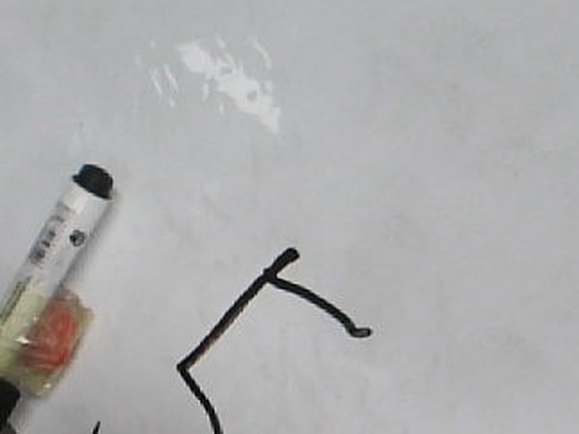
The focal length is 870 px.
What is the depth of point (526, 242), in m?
0.254
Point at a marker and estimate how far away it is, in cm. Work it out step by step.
Position in the image: (25, 345)
Endpoints: (7, 379), (110, 198)
Size in pixels = √((110 - 7)² + (379 - 198)²) = 208 px
Real size ≈ 7.8 cm
Distance = focal length · real size / size in pixels = 870 · 7.8 / 208 = 32.6 cm
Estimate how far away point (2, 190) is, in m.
0.359
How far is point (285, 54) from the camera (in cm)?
29.4
